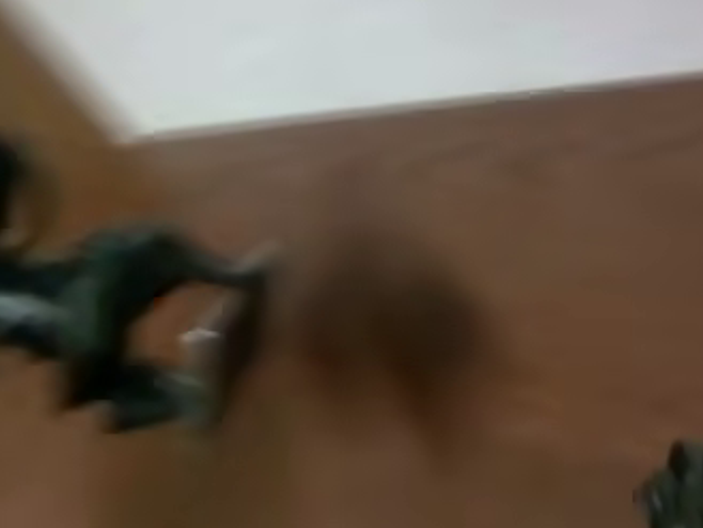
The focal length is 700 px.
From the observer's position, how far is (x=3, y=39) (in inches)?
37.40

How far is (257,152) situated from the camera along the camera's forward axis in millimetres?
868

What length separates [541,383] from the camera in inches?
18.92

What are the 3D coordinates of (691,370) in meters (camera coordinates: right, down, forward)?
(0.204, 0.065, 0.440)

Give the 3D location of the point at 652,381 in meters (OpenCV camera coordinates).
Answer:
(0.185, 0.073, 0.447)

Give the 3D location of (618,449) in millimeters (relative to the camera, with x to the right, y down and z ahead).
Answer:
(158, 111, 428)

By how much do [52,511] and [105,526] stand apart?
0.079 m

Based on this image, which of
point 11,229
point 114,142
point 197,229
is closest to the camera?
point 11,229

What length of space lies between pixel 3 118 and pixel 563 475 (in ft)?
2.914

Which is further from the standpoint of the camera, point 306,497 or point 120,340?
point 306,497

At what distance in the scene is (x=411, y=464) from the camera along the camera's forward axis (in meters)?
0.485

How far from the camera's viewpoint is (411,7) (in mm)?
679

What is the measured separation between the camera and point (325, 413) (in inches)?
21.63

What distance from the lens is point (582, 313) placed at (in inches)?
19.71

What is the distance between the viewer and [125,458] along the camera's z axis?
0.624 meters

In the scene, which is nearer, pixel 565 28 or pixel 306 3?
pixel 565 28

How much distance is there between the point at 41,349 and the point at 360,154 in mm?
450

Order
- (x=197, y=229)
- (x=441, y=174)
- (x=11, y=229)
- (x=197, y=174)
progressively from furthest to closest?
(x=197, y=174) → (x=197, y=229) → (x=441, y=174) → (x=11, y=229)

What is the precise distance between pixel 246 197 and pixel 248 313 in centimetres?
42.5

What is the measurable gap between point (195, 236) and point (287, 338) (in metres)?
0.247

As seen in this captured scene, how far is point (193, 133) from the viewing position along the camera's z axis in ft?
3.278

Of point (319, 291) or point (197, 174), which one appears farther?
point (197, 174)

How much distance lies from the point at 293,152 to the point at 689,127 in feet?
1.389
